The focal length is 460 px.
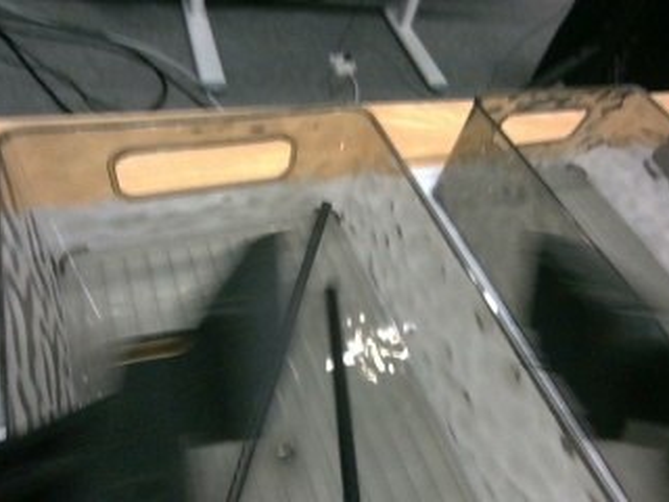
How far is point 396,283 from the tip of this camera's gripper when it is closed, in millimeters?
119

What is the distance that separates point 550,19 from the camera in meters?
2.12

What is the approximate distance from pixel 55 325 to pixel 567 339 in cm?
19.5

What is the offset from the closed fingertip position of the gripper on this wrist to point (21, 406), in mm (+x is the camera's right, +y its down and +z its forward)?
(-103, 35, 18)

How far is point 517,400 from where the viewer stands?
165 mm

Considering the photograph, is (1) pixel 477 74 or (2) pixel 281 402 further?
(1) pixel 477 74

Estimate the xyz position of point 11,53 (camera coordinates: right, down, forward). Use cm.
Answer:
(-84.6, -52.0, 125.0)

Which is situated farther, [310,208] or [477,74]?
[477,74]

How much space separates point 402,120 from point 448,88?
4.341 ft

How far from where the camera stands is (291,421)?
0.20 metres

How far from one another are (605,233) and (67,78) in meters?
1.36

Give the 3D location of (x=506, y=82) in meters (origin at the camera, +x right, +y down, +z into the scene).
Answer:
(0.659, -0.642, 1.686)

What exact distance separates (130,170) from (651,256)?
36.1 centimetres

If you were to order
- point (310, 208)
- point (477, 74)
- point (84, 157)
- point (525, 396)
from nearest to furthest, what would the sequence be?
point (525, 396)
point (84, 157)
point (310, 208)
point (477, 74)

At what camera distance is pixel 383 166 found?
0.22 metres

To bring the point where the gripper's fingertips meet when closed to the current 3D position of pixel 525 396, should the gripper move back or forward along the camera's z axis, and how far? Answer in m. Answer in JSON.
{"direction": "forward", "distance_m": 0.048}

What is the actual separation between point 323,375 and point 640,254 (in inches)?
10.13

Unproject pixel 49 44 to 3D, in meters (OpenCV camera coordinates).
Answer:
(-0.784, -0.569, 1.304)

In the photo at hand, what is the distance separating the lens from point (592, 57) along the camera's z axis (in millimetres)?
1318

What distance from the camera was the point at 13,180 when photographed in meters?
0.18

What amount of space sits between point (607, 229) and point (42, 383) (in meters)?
0.35

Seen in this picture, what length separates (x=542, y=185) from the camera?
219mm

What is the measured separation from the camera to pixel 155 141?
0.653 feet

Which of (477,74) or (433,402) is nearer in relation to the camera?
(433,402)

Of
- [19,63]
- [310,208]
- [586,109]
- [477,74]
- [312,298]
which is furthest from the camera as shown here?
[477,74]

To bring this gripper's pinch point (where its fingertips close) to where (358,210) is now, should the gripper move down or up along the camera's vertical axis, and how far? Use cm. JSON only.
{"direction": "up", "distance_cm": 3.0}

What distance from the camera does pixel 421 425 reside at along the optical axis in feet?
0.69
